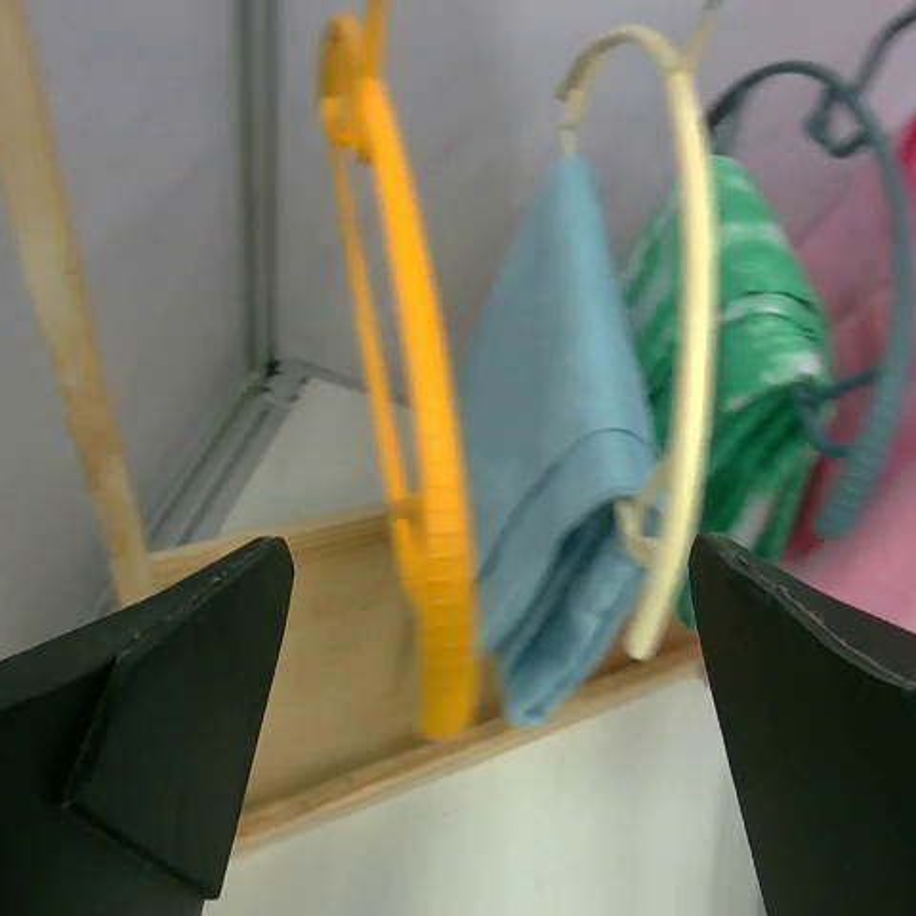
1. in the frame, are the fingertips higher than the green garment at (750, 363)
No.
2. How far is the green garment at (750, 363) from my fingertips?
Approx. 27.7 centimetres.
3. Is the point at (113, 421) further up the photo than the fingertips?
Yes.
